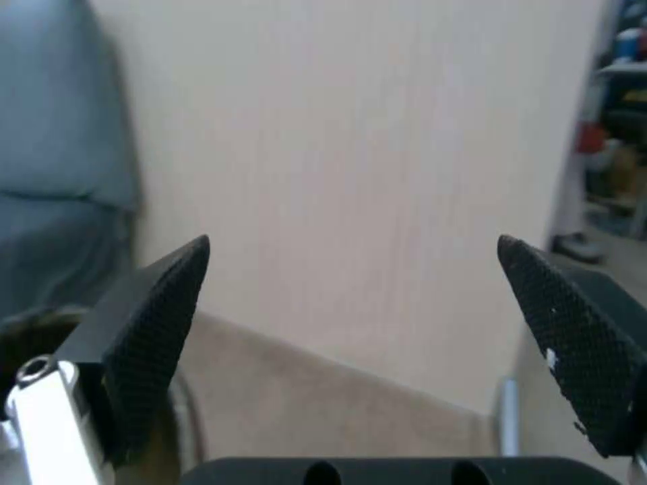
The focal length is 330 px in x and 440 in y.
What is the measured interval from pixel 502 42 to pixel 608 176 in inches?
107.41

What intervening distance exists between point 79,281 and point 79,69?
0.460 metres

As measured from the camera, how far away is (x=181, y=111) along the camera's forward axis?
924 millimetres

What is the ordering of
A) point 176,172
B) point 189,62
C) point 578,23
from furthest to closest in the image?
point 176,172
point 189,62
point 578,23

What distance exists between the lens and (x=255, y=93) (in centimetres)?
82.8

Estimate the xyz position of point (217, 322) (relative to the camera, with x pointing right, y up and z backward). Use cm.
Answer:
(-36.7, -20.8, -112.6)

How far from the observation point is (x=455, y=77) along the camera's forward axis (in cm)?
66.4

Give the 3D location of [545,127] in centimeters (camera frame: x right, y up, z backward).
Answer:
(42.9, 16.6, -63.8)

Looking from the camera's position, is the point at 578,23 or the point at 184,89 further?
the point at 184,89

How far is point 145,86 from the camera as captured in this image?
37.00 inches

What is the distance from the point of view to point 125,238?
1145mm

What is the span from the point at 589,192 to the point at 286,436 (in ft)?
9.433

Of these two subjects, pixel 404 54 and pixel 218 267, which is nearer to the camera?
pixel 404 54

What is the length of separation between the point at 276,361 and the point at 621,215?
261.0cm

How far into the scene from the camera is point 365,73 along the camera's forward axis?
0.723 meters

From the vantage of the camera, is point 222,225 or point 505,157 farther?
point 222,225

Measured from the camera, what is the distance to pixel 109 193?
3.337 feet

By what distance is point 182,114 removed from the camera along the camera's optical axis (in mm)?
927

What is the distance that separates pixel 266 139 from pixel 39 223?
2.133ft

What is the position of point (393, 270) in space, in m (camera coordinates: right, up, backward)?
(0.176, -0.056, -0.857)

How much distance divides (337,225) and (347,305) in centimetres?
18.4

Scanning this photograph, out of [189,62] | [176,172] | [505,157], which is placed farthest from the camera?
[176,172]

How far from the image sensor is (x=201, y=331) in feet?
3.572
